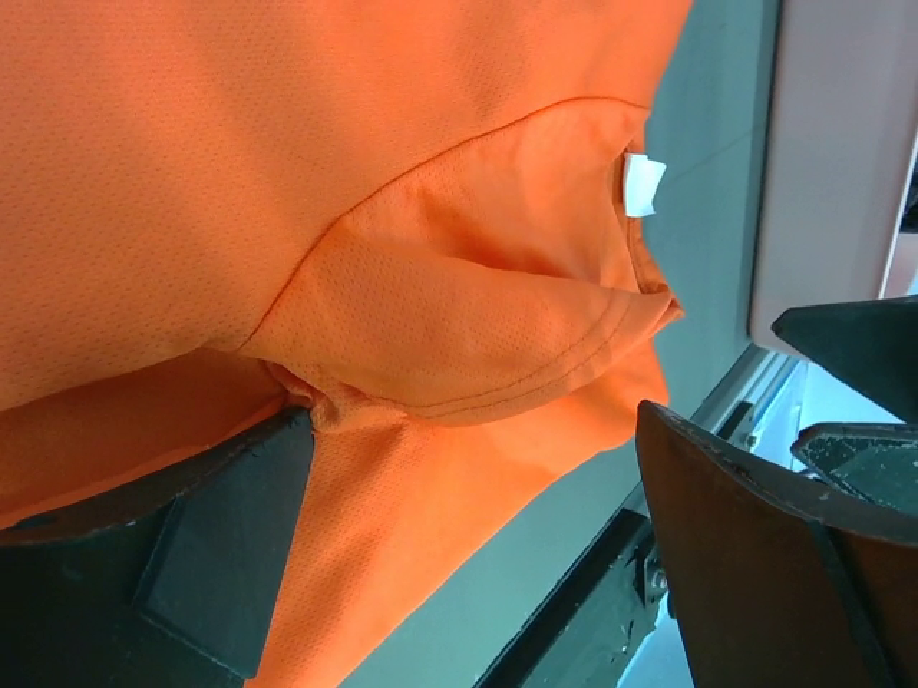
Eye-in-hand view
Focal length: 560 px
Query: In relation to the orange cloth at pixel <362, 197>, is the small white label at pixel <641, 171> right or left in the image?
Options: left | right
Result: right
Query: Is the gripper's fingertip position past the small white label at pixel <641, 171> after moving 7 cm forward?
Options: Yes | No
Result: No
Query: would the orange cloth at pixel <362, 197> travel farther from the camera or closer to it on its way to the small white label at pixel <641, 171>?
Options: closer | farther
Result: farther
